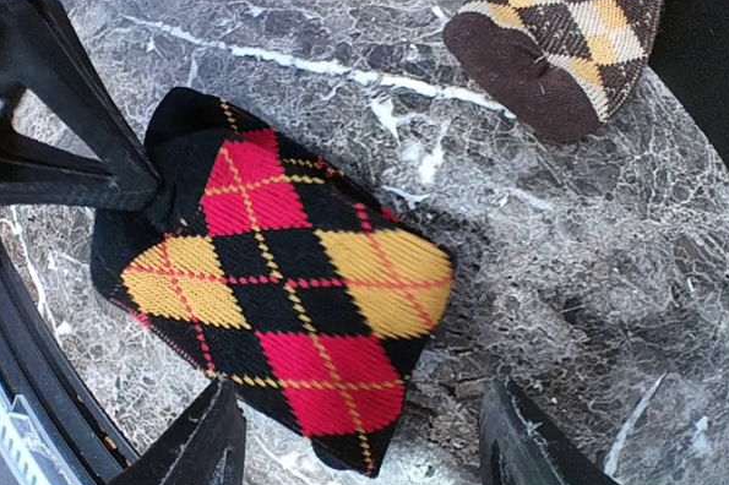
> how about the sock at (555, 36), up or down from the gripper axis in the gripper cam?
A: up B: down
A: up
> how about the marble at (609, 250), up or down from the gripper axis in the gripper cam?
A: up B: down
A: up
> how far is the marble at (609, 250) off the gripper centerline, left or right?
A: left by 9.3 centimeters B: right by 9.3 centimeters
B: right by 9.3 centimeters
> How far across, left or right, is the sock at (555, 36) from the jaws?
A: left by 7.9 centimeters B: right by 7.9 centimeters
B: right by 7.9 centimeters
> What's the forward offset of the marble at (609, 250) from the fingertips along the tool axis?
A: 5.8 centimeters B: 3.0 centimeters C: 1.6 centimeters D: 11.1 centimeters
A: 5.8 centimeters
> How far away along the pointing direction is the sock at (555, 36) from the gripper fingertips?
A: 10.4 centimeters B: 5.1 centimeters C: 21.0 centimeters
A: 10.4 centimeters
